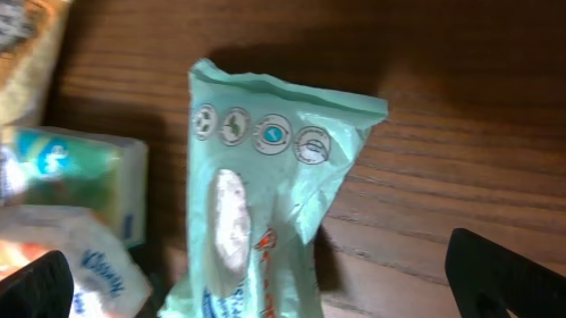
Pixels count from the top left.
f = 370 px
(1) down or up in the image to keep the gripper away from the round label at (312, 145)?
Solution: Down.
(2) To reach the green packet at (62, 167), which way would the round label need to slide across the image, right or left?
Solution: Left.
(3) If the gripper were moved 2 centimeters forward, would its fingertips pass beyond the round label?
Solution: No.
